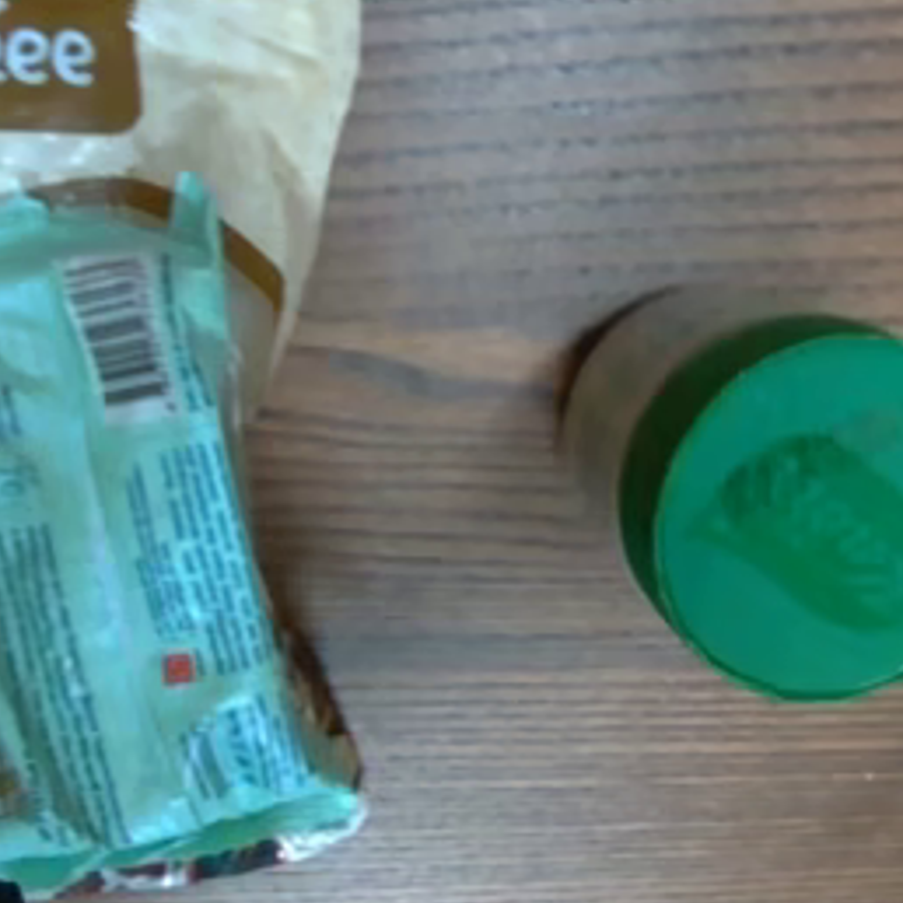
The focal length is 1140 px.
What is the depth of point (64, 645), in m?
0.194
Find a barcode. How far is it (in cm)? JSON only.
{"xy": [106, 281], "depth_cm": 18.7}
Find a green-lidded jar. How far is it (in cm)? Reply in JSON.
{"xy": [789, 453], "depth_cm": 18.7}
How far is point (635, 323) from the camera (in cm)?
24.3
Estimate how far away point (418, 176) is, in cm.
24.4
